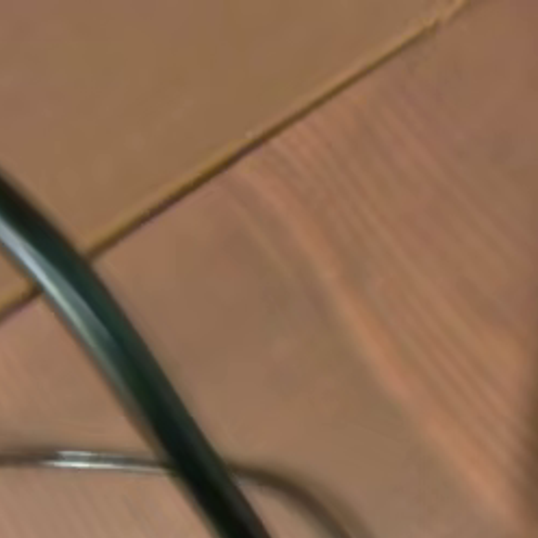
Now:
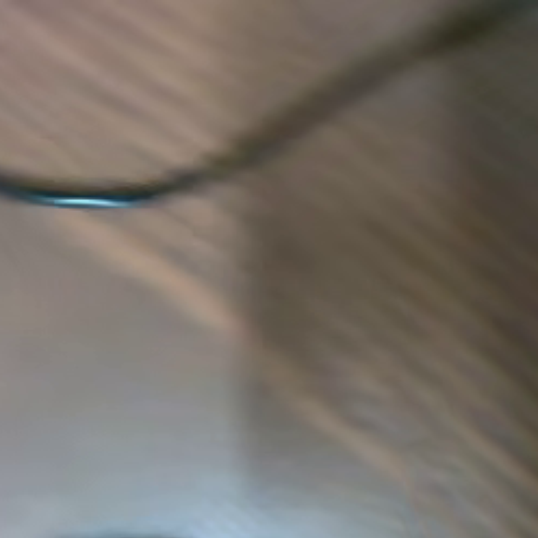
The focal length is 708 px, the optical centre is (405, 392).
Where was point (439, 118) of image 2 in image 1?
out of view
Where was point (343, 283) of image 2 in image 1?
out of view
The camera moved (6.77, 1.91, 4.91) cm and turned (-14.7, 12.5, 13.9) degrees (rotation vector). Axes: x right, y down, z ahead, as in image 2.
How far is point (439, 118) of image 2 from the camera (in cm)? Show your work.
Match in image 1: out of view, so can't triangulate
Estimated depth ~ 22.1 cm
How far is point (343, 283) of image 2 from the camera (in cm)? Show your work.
Match in image 1: out of view, so can't triangulate
Estimated depth ~ 21.5 cm
